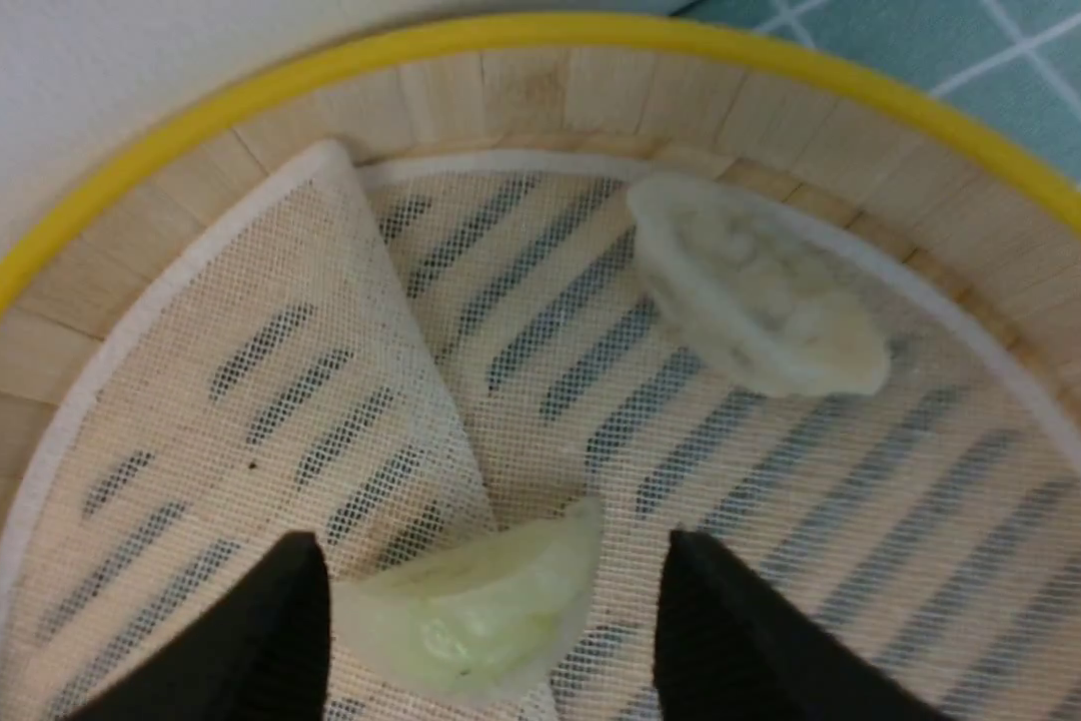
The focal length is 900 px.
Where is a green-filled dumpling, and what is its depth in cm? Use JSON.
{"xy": [471, 622], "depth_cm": 16.2}
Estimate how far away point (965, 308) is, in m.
0.188
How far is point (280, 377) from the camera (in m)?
0.199
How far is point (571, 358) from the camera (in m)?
0.195
